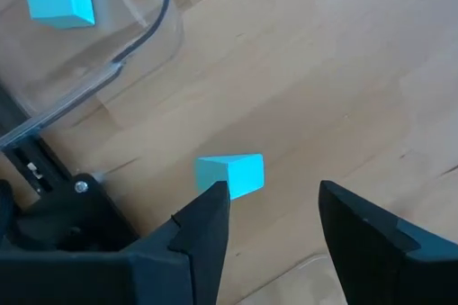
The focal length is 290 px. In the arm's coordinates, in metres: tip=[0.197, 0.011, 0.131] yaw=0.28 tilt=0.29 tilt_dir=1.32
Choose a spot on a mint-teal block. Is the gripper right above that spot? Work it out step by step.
Mint-teal block: pixel (236, 169)
Where the gripper would land: (233, 155)
Error right in the image ≈ 0.001 m
Error up in the image ≈ -0.010 m
Image right, in the arm's axes = (cos(yaw), sin(yaw)) = (cos(0.28), sin(0.28)) = (0.961, 0.276)
Image up, in the arm's axes = (-sin(yaw), cos(yaw)) = (-0.276, 0.961)
Move = error right · image right + error up · image up = 0.001 · (0.961, 0.276) + (-0.010) · (-0.276, 0.961) = (0.004, -0.009) m
Target = tip + move = (0.197, 0.011) + (0.004, -0.009) = (0.201, 0.002) m
Distance to move = √(0.004² + (-0.009)²) = 0.010 m
Lined up (within 0.02 m)? 0.010 < 0.02, so yes
